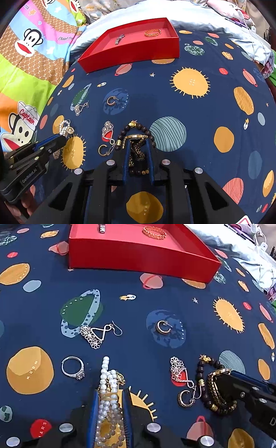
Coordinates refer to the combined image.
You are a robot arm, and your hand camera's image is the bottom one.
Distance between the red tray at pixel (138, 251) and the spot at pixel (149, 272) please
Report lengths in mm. 43 millimetres.
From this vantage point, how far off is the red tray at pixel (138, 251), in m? 0.222 metres.
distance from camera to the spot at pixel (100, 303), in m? 0.199 metres.
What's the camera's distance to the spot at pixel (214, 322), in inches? 9.4 inches.
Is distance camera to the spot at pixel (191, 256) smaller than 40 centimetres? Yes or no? Yes.
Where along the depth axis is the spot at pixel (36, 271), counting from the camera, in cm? 20.7 centimetres.
